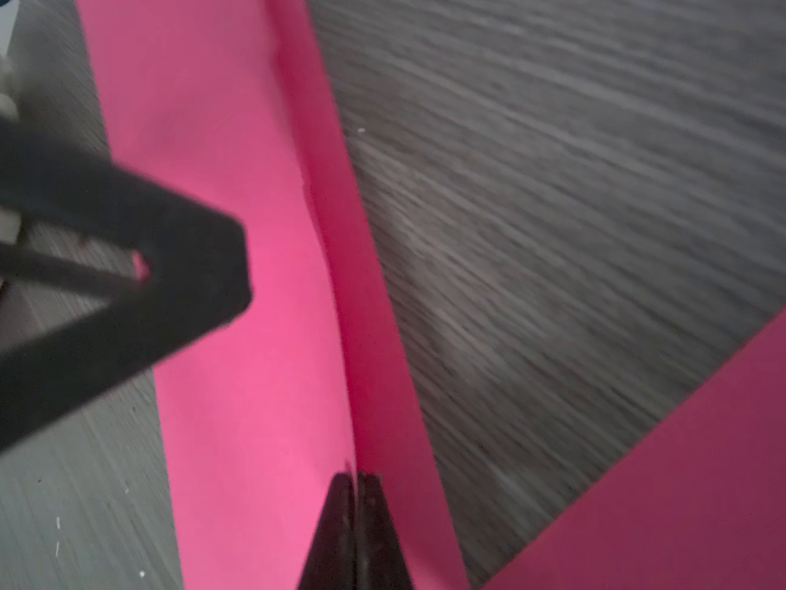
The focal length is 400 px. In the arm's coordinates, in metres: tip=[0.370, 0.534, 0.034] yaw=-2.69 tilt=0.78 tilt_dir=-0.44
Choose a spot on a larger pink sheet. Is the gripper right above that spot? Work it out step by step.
Larger pink sheet: at (745, 493)
Spot straight below the gripper: (381, 485)
Offset right in the image ≈ 0.069 m
Offset up in the image ≈ 0.012 m
Image right, in the arm's axes = (cos(yaw), sin(yaw)) = (cos(-2.69), sin(-2.69)) = (-0.900, -0.436)
Image up, in the arm's axes = (-sin(yaw), cos(yaw)) = (0.436, -0.900)
Move = offset right × image right + offset up × image up = 0.069 × (-0.900, -0.436) + 0.012 × (0.436, -0.900) = (-0.057, -0.041) m
Target = tip + move = (0.370, 0.534) + (-0.057, -0.041) = (0.313, 0.493) m
Distance to move = √((-0.057)² + (-0.041)²) = 0.070 m
Lined up (within 0.02 m)? 0.070 ≥ 0.02, so no
